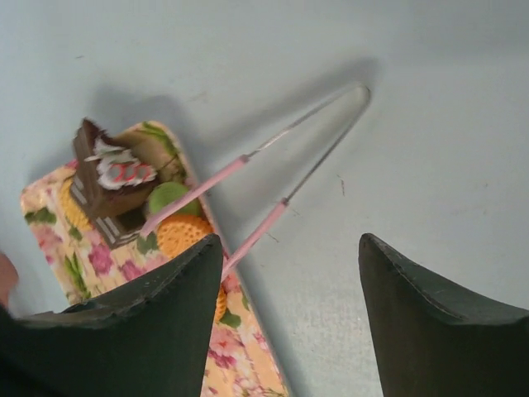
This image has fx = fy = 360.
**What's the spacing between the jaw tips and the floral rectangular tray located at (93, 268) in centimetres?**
approximately 28.0cm

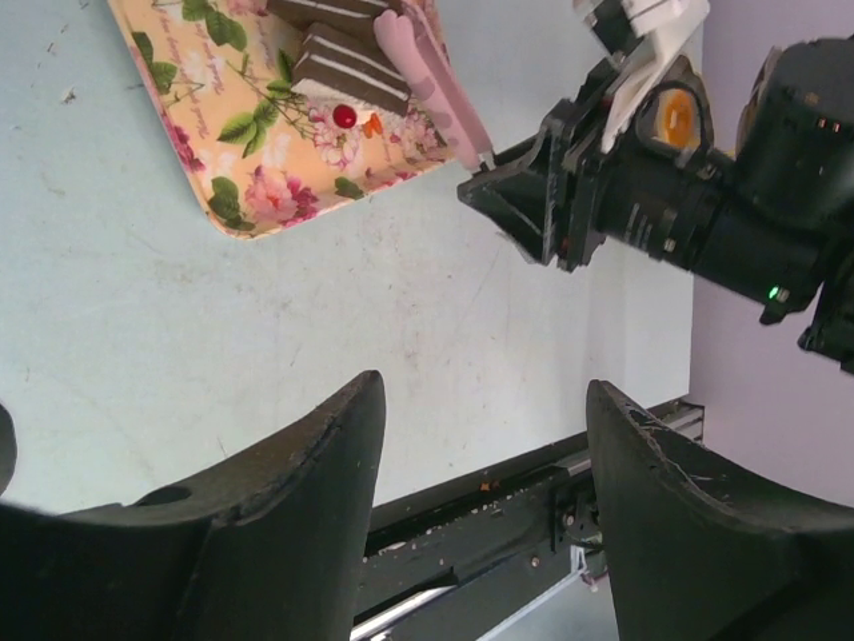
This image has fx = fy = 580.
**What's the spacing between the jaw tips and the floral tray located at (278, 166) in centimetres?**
approximately 25.2cm

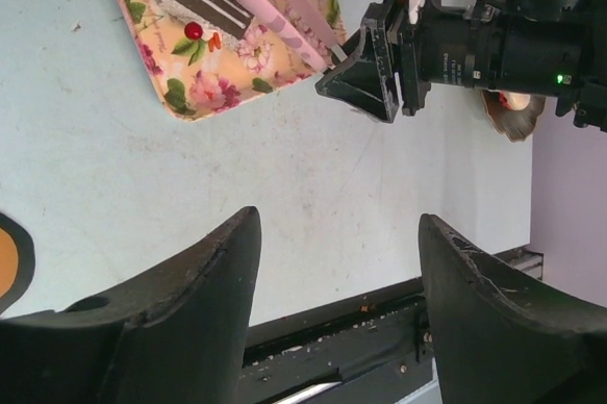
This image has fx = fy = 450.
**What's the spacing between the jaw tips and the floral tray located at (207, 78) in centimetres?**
approximately 27.0cm

